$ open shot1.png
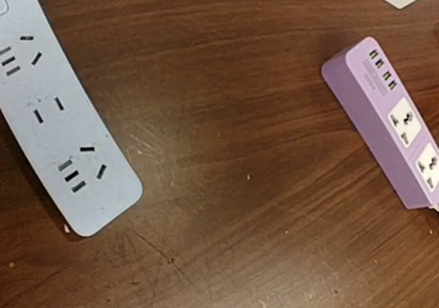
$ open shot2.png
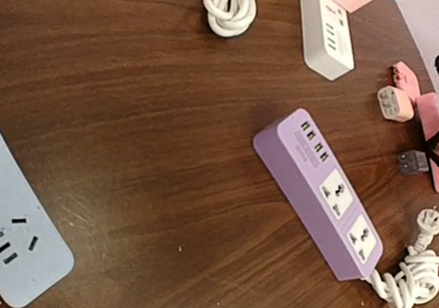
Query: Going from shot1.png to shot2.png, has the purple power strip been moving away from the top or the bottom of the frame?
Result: the top
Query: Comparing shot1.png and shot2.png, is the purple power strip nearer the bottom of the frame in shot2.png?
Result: yes
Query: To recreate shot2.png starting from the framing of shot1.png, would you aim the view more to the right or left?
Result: right
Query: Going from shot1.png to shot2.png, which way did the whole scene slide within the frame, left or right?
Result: left
